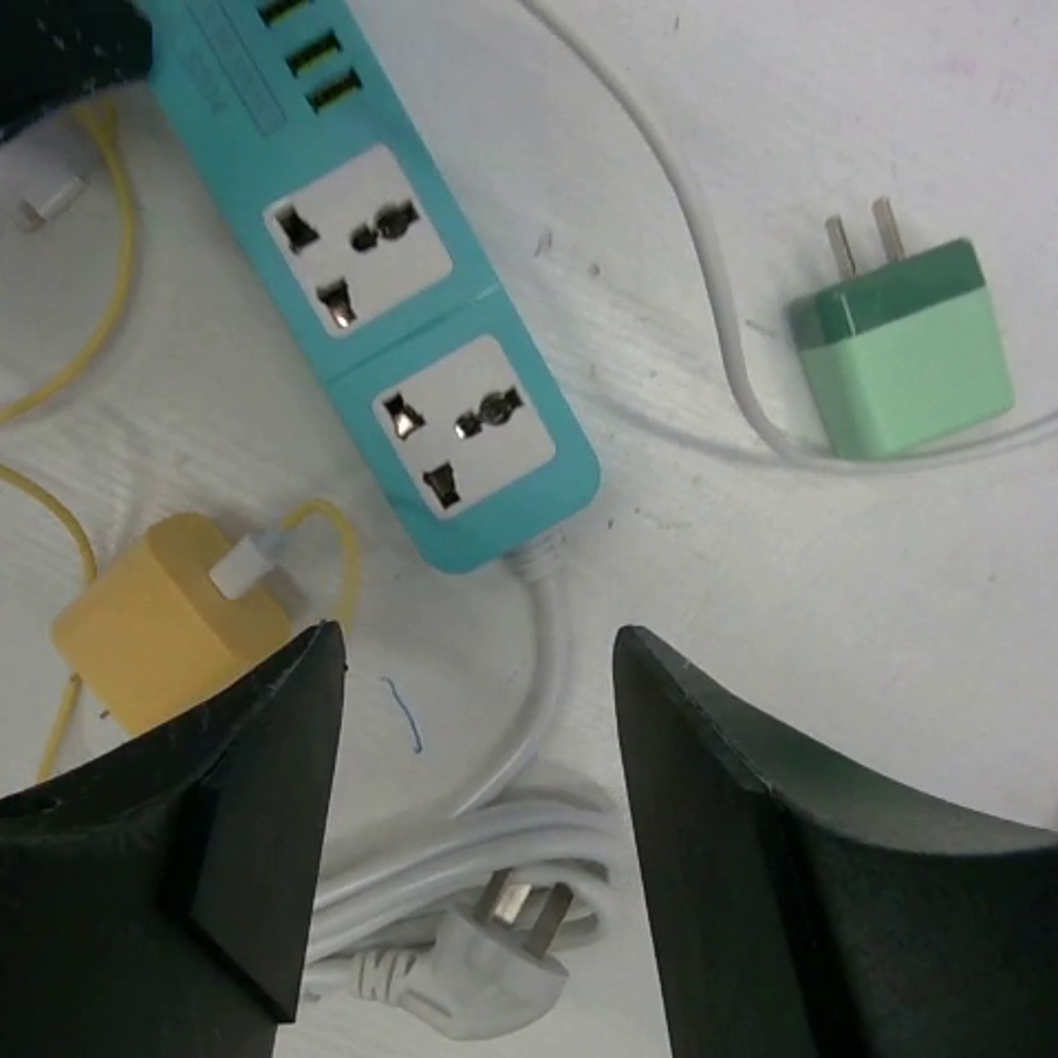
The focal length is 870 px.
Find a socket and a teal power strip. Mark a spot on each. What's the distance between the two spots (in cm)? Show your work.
Socket: pixel (358, 236), depth ≈ 20.0 cm
Teal power strip: pixel (274, 89), depth ≈ 19.5 cm
Difference in the image plane ≈ 3.7 cm
Depth difference = 20.0 − 19.5 = 0.5 cm
Straight-line distance = √(difference in the image plane² + depth difference²) = √(3.7² + 0.5²) = 3.7 cm
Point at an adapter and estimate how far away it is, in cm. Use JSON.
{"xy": [900, 340], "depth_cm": 20.7}
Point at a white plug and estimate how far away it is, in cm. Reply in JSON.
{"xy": [490, 979], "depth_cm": 21.6}
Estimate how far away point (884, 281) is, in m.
0.208
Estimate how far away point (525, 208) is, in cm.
22.8
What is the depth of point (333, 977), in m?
0.244
